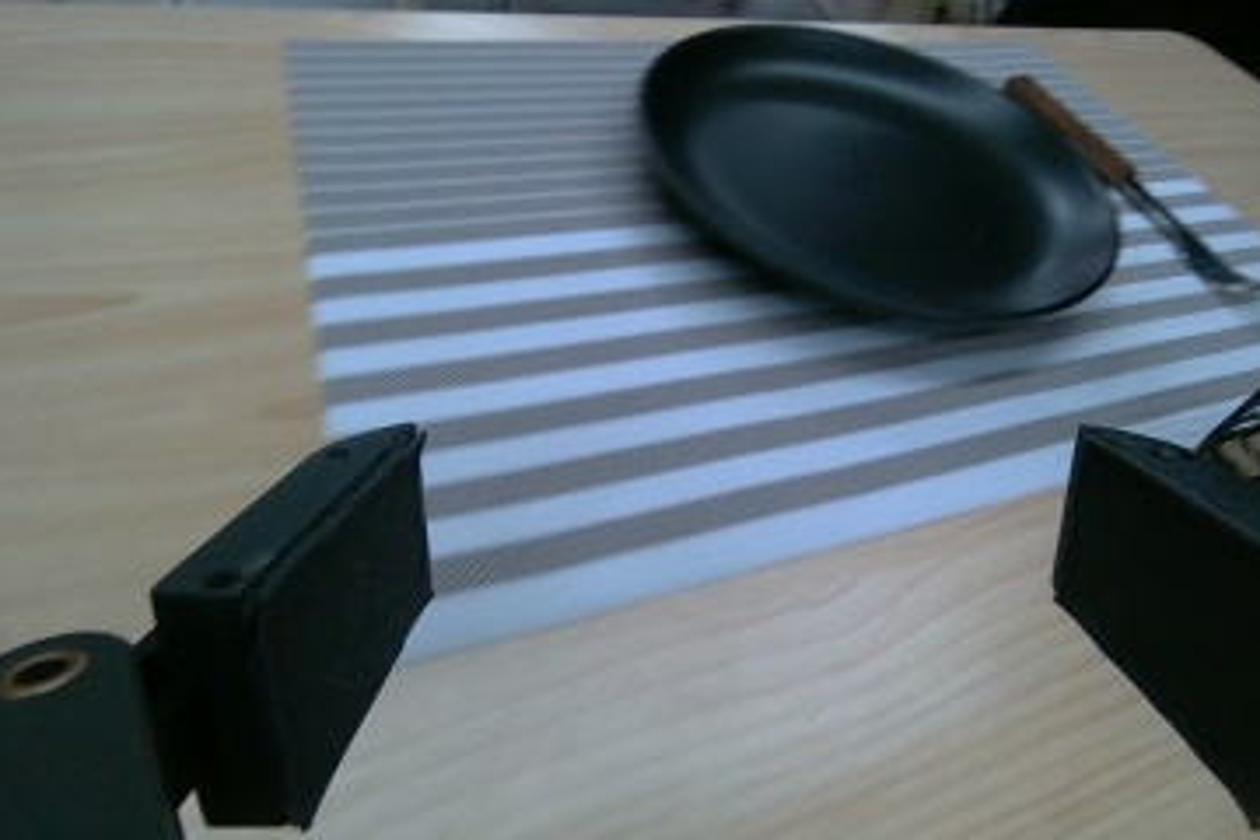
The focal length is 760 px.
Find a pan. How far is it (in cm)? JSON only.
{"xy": [852, 162], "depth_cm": 36.4}
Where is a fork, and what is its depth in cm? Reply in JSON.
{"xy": [1191, 253], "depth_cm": 37.9}
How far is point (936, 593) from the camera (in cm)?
22.8
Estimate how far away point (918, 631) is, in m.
0.219
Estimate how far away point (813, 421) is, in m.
0.261
